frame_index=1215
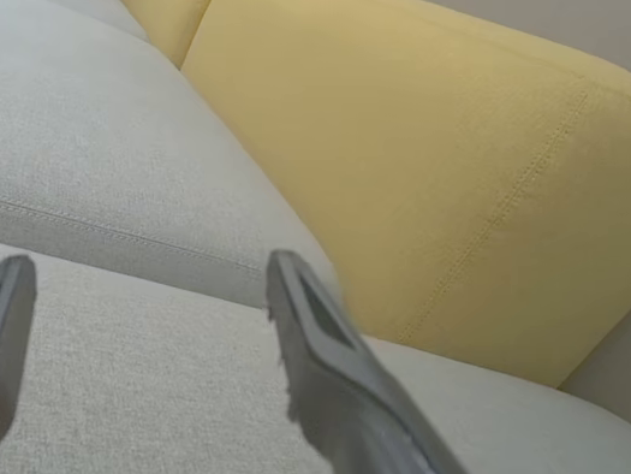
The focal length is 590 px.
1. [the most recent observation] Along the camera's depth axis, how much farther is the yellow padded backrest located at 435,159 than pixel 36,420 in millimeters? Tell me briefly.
Roughly 516 millimetres farther from the camera.
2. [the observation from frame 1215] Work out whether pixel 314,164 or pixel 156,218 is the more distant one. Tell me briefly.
Pixel 314,164 sits farther back.
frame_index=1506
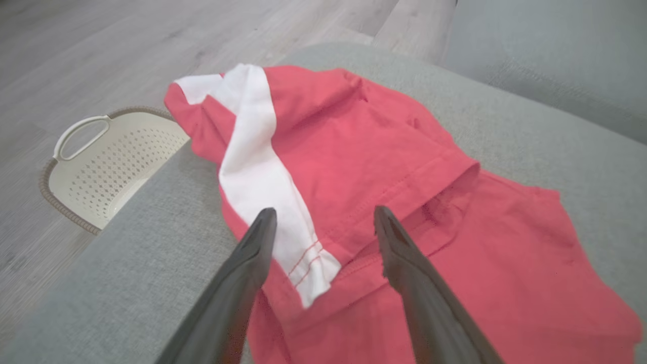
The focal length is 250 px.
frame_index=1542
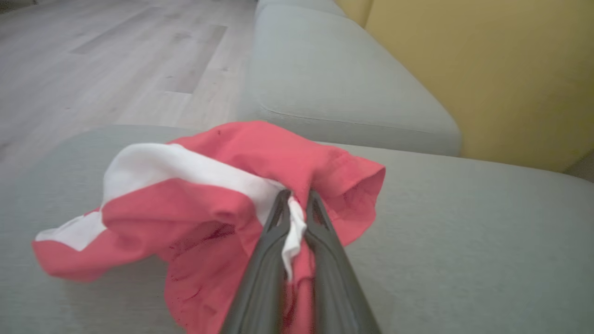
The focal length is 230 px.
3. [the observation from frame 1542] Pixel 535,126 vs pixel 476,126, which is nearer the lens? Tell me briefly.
Pixel 535,126 is closer to the camera.
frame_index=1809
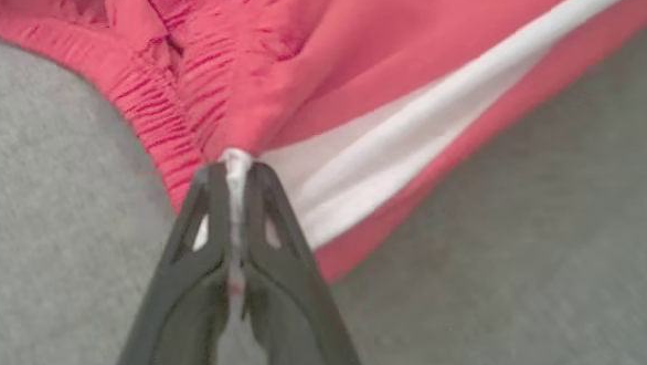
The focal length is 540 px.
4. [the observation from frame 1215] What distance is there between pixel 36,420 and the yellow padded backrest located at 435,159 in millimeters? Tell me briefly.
Just about 603 millimetres.
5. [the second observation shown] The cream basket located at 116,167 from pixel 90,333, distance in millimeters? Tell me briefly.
Straight line: 519 millimetres.
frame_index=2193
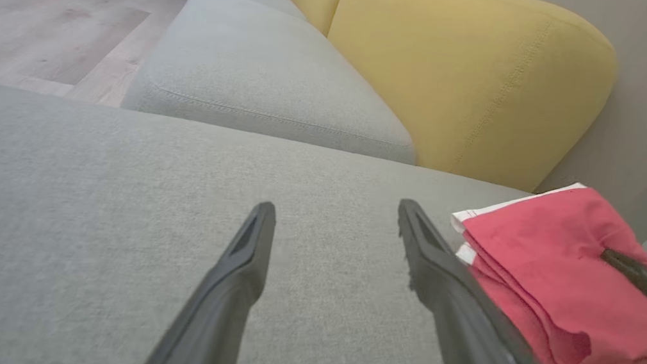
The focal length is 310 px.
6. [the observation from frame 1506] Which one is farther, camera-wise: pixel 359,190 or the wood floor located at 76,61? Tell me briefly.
The wood floor located at 76,61 is farther.
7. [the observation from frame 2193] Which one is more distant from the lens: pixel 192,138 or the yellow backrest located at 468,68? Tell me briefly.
That would be the yellow backrest located at 468,68.
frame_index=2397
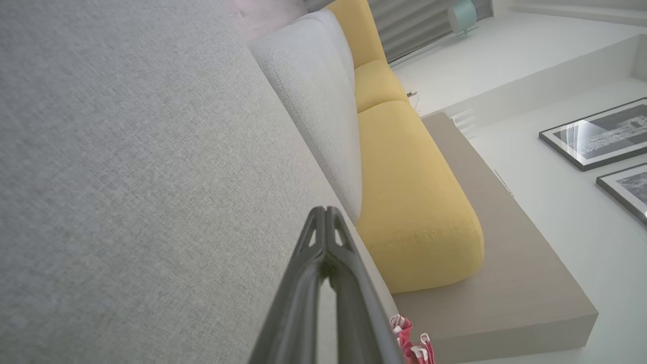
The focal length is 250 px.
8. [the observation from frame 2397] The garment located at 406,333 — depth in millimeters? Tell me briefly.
I'd estimate 501 millimetres.
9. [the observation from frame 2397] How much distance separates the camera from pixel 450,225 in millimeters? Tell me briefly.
About 726 millimetres from the camera.
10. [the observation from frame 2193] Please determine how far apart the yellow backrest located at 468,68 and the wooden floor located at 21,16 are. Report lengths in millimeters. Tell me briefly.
It comes to 1783 millimetres.
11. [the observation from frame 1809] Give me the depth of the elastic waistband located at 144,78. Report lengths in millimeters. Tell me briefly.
Estimated at 160 millimetres.
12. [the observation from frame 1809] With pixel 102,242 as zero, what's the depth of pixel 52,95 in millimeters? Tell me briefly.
Roughly 27 millimetres.
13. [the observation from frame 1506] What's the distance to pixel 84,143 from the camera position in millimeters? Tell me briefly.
476 millimetres from the camera.
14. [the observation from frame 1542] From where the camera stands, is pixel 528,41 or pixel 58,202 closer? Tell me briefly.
Pixel 58,202 is closer to the camera.
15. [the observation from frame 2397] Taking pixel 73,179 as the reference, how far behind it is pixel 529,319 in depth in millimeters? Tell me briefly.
Approximately 595 millimetres.
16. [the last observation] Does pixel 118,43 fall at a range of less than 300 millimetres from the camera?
yes
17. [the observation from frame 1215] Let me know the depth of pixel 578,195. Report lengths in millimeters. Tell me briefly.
Looks like 702 millimetres.
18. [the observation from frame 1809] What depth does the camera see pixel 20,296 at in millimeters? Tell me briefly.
About 135 millimetres from the camera.
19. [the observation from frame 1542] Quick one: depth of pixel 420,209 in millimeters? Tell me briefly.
276 millimetres from the camera.
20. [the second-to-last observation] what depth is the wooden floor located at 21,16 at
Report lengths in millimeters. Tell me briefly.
That's 1302 millimetres.
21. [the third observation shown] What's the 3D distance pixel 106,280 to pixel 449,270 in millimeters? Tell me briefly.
~305 millimetres
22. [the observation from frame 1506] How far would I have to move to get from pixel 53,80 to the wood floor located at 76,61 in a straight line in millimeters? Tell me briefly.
They're about 107 millimetres apart.
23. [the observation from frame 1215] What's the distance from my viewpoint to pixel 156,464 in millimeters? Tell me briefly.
About 263 millimetres.
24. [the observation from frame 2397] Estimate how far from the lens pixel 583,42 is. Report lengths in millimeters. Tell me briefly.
1647 millimetres or so.
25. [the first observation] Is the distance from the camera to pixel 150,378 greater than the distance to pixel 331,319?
yes
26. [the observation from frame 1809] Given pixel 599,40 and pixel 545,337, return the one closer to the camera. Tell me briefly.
Pixel 545,337 is closest.
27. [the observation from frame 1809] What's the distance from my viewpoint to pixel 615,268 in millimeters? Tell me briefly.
Roughly 162 millimetres from the viewpoint.
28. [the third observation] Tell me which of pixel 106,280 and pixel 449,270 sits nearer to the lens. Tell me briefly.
Going with pixel 106,280.
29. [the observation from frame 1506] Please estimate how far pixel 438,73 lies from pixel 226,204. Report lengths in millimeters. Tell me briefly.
Around 248 millimetres.
